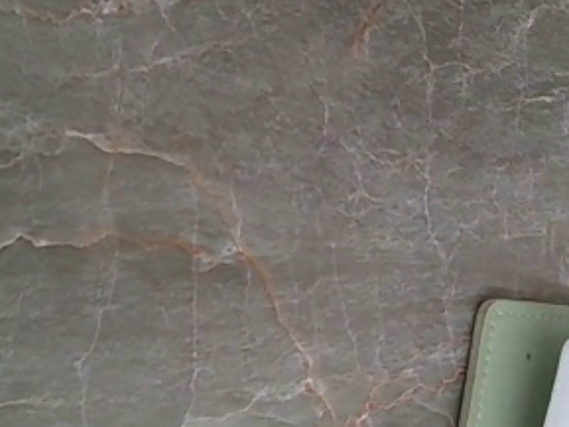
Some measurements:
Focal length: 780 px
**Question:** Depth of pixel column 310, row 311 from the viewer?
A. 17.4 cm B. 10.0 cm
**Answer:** A.

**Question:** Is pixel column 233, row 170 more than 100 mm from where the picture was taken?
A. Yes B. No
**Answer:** A.

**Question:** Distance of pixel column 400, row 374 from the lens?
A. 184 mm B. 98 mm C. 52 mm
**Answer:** A.

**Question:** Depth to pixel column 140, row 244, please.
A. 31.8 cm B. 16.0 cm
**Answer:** B.

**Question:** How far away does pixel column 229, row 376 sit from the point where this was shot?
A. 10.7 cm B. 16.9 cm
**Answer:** B.

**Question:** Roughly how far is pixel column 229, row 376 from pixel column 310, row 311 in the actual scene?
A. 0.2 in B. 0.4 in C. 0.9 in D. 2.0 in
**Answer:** C.

